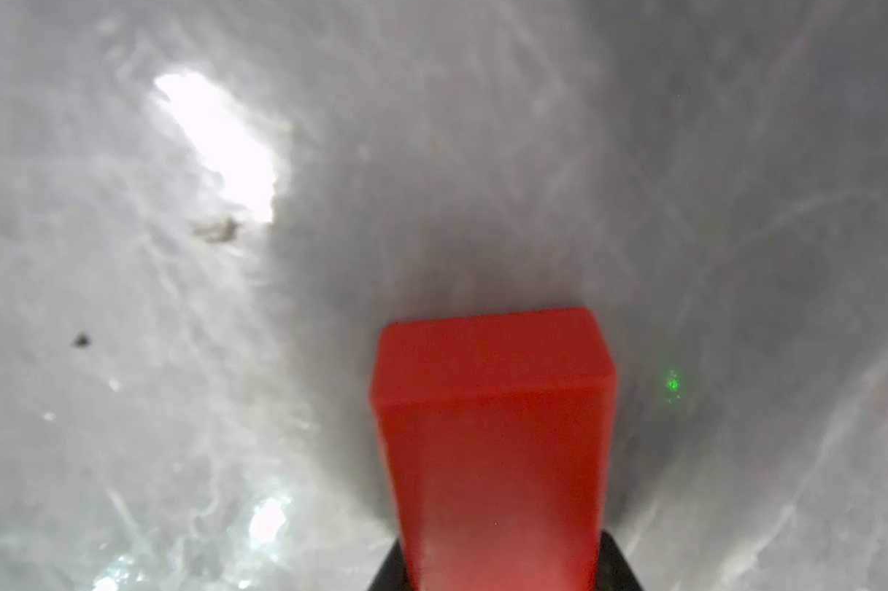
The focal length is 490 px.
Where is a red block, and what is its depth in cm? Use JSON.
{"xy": [493, 389], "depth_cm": 6.2}
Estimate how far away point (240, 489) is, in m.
0.082
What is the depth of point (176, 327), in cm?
6.6
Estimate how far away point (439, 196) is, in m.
0.062
